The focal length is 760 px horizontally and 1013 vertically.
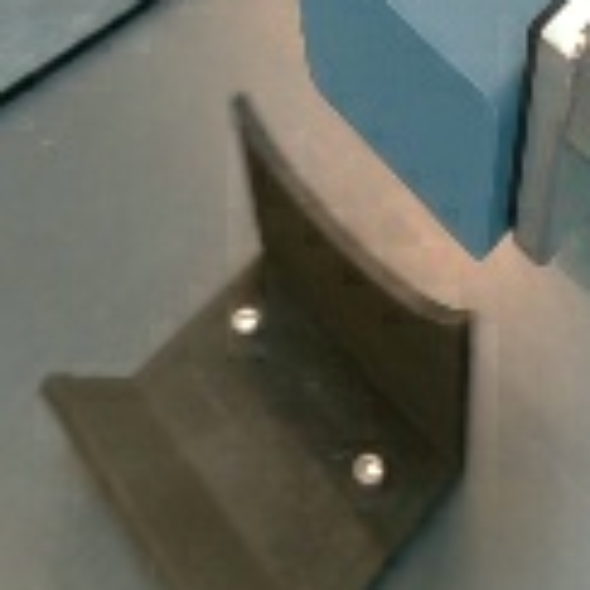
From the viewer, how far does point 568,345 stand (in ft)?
1.015

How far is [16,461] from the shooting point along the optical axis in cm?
32.4

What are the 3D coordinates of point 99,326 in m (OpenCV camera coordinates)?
(-0.085, 0.010, 0.351)

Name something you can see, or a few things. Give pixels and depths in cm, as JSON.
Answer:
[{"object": "curved U-shaped notch", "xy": [278, 466], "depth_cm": 29.7}]

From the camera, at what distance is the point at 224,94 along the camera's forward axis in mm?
414

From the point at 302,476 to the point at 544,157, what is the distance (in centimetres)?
19.2

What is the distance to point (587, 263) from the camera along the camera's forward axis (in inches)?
12.90

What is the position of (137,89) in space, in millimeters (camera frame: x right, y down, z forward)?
(-84, -85, 424)

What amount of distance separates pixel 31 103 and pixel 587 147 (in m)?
0.373

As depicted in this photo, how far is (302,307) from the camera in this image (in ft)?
1.081

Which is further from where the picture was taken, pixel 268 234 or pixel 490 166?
pixel 268 234

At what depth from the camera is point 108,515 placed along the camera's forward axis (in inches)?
12.06

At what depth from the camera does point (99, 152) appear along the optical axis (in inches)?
15.94

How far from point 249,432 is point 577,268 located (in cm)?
15.4

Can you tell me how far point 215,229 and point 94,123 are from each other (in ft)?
0.308

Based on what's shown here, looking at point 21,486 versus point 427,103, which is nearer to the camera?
point 427,103

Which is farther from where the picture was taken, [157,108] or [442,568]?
[157,108]

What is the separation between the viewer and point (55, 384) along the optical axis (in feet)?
0.964
